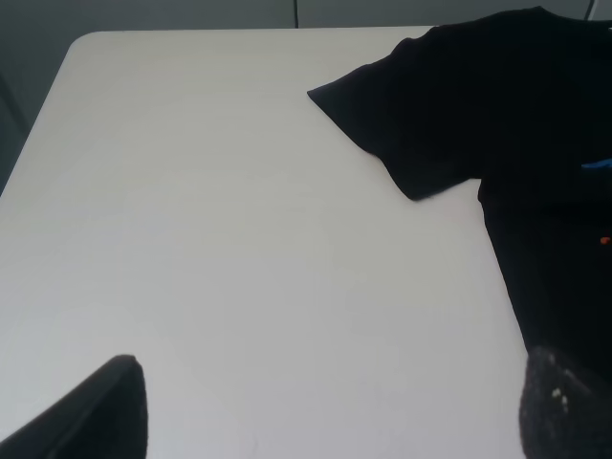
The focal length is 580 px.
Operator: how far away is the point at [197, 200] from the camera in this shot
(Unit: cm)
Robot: 45.0 centimetres.
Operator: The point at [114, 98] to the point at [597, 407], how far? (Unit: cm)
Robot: 51.2 centimetres or so.
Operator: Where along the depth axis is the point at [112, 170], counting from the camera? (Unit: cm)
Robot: It's 46.8 centimetres away.
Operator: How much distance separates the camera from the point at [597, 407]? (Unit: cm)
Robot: Depth: 8.5 centimetres.
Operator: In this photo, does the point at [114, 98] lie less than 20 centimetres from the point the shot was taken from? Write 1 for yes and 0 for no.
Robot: 0
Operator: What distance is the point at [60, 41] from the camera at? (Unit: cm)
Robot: Maybe 64.8 centimetres.
